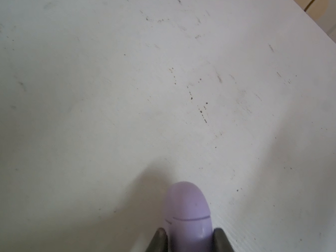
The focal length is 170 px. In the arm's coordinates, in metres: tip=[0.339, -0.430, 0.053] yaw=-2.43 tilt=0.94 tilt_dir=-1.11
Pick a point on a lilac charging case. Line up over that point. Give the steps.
Lilac charging case: pixel (190, 226)
Where the gripper would land: (189, 239)
Gap right in the picture ~ -0.004 m
Gap up in the picture ~ 0.006 m
Picture right, in the arm's axes = (cos(yaw), sin(yaw)) = (cos(-2.43), sin(-2.43)) = (-0.757, -0.653)
Picture up, in the arm's axes = (-sin(yaw), cos(yaw)) = (0.653, -0.757)
Move = gap right * picture right + gap up * picture up = -0.004 * (-0.757, -0.653) + 0.006 * (0.653, -0.757) = (0.007, -0.002) m
New position = tip + move = (0.339, -0.430) + (0.007, -0.002) = (0.346, -0.432) m
Distance to move = sqrt(0.007**2 + (-0.002)**2) = 0.007 m
Lined up to begin with (within 0.02 m)? 0.007 < 0.02, so yes
